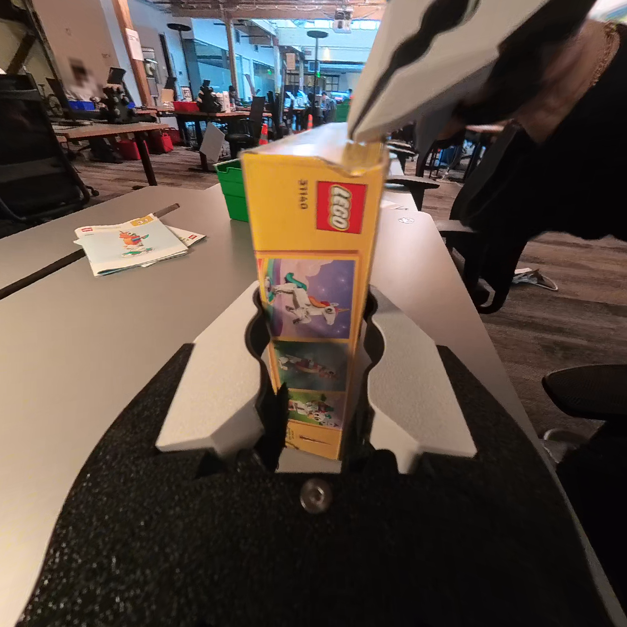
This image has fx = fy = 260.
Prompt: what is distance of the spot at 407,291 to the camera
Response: It's 372 mm away.

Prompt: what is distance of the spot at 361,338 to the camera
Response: It's 292 mm away.

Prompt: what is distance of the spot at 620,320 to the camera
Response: It's 1622 mm away.

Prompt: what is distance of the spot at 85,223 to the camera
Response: It's 510 mm away.

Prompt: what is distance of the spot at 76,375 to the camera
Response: It's 239 mm away.

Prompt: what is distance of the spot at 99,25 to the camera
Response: It's 4728 mm away.

